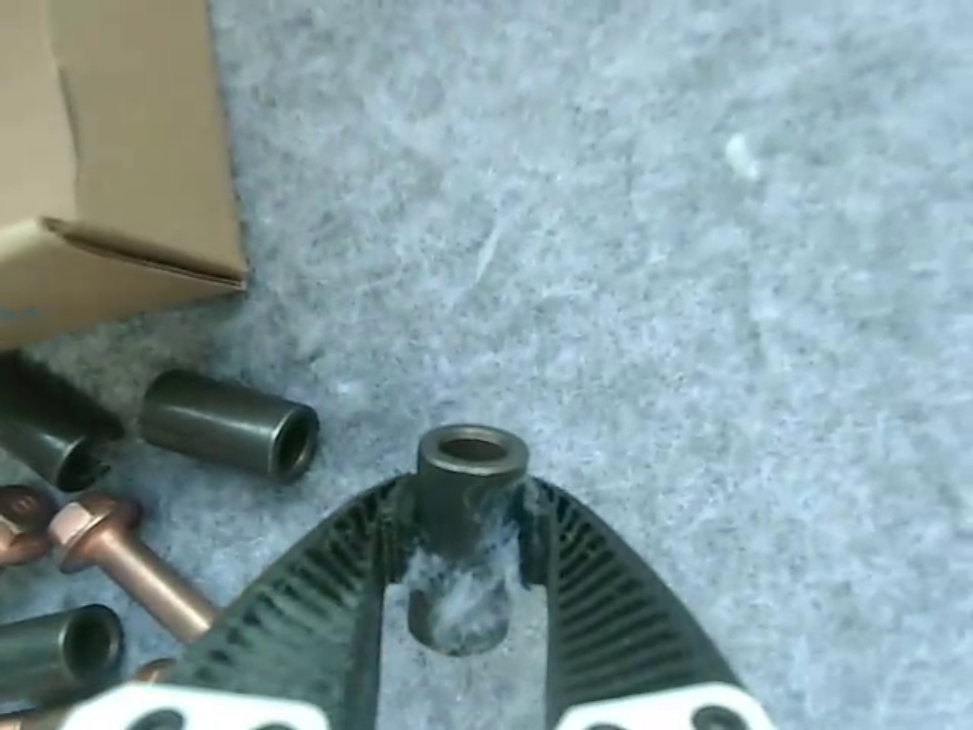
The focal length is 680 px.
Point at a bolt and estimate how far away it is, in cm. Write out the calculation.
Pixel: (93, 528)
Opposite edges: (58, 513), (210, 602)
Size in pixels = √((210 − 58)² + (602 − 513)²) = 176 px
Physical size ≈ 3.9 cm
Distance = focal length × physical size / size in pixels = 680 × 3.9 / 176 = 15.1 cm
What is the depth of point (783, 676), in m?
0.133
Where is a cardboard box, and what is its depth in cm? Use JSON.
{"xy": [119, 227], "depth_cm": 11.8}
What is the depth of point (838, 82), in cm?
13.3
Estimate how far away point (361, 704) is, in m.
0.083
